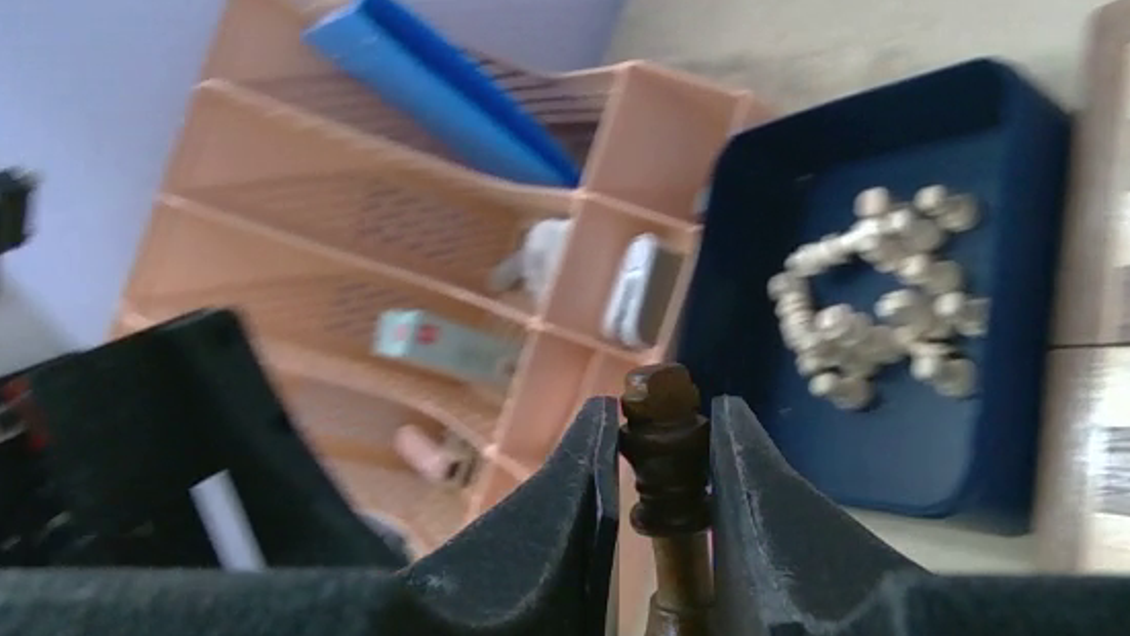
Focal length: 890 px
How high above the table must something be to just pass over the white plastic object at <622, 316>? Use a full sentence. The top of the white plastic object at <622, 316> is 55 mm above the table.
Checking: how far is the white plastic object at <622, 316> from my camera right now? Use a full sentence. The camera is separated from the white plastic object at <622, 316> by 525 mm.
